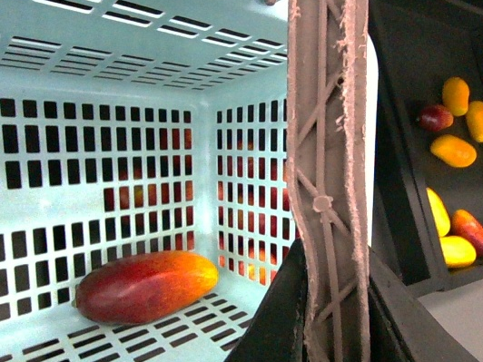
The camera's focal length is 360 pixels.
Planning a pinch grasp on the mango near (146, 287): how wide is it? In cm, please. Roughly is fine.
6 cm.
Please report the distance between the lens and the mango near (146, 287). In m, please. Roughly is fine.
0.30 m.
